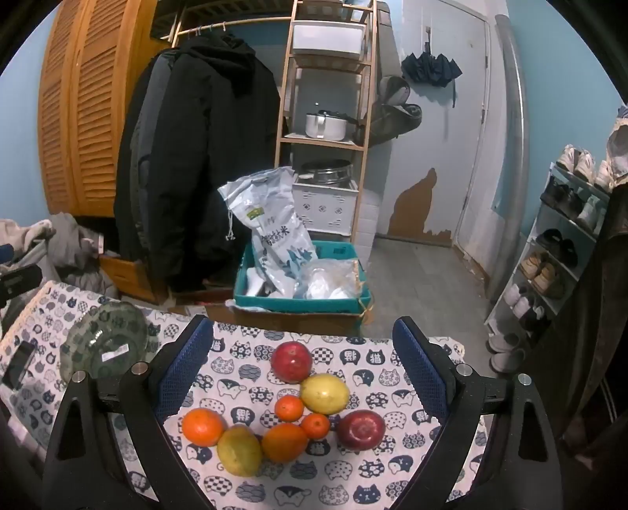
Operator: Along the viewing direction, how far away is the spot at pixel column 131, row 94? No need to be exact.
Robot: ~52 cm
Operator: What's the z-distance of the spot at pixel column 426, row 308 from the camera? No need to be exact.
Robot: ~112 cm
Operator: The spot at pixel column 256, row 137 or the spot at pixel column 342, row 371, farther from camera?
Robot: the spot at pixel column 256, row 137
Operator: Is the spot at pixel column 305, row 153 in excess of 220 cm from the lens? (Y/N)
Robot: N
